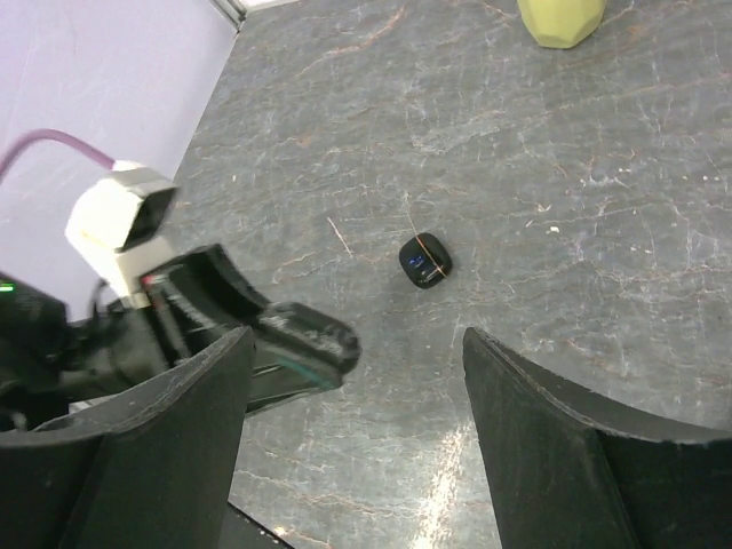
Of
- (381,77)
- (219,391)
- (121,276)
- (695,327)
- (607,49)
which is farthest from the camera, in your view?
(381,77)

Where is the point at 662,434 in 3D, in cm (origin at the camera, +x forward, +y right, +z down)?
(6.3, 4.3, 2.3)

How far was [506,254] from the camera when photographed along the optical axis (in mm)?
413

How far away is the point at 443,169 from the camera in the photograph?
0.48 meters

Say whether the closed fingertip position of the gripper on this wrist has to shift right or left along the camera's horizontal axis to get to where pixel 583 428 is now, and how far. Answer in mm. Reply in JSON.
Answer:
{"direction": "right", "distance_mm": 36}

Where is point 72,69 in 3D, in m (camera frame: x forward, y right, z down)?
(0.656, -0.432, -0.306)

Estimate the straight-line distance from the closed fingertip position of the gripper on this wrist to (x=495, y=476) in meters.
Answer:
0.06

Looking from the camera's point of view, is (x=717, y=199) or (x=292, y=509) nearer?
(x=717, y=199)

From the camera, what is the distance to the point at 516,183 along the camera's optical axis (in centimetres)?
43.1

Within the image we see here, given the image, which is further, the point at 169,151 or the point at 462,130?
the point at 169,151

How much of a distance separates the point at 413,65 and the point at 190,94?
0.47 metres

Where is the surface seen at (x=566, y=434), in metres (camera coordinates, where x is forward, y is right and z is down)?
(0.074, 0.034, 0.027)

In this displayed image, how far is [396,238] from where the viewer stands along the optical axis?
478 millimetres

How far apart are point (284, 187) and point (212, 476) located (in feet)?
1.70

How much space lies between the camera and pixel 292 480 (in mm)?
443

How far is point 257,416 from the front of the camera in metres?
0.49

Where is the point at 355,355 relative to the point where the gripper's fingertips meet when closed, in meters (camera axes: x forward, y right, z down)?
(0.128, -0.004, 0.029)

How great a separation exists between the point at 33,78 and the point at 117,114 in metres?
0.12

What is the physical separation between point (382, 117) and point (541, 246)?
26.2cm

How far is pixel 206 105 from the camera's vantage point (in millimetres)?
764

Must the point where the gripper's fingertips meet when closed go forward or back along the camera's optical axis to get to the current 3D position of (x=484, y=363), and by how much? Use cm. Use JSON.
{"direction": "back", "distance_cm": 2.7}

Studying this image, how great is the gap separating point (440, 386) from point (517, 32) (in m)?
0.39

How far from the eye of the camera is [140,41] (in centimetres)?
72.5

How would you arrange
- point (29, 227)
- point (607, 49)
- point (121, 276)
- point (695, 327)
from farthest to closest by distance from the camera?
point (29, 227), point (607, 49), point (695, 327), point (121, 276)

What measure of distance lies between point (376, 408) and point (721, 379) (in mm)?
269

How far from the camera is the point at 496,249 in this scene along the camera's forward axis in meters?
0.42
